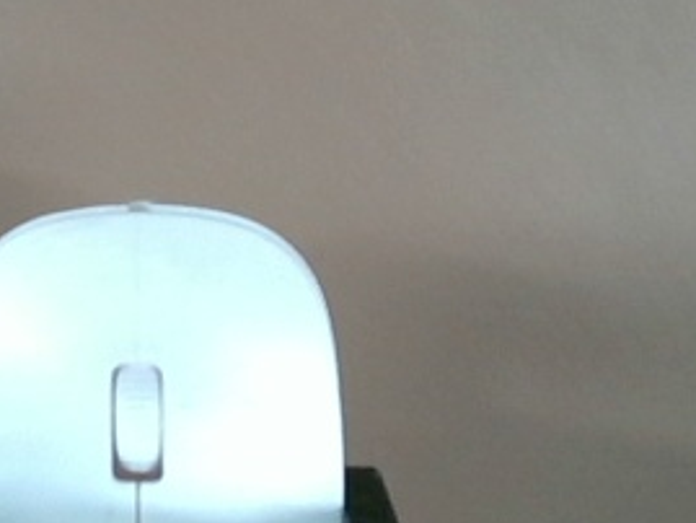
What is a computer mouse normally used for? It is used to move a pointer on a computer screen and click on things.
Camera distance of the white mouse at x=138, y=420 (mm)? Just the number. 138
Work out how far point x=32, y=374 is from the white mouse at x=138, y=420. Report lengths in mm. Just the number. 16
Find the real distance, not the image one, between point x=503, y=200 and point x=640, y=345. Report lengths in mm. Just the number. 53
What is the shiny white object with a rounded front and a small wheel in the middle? It is a computer mouse.
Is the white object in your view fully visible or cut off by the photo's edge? Cut off by the edge
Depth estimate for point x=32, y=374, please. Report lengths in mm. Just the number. 136
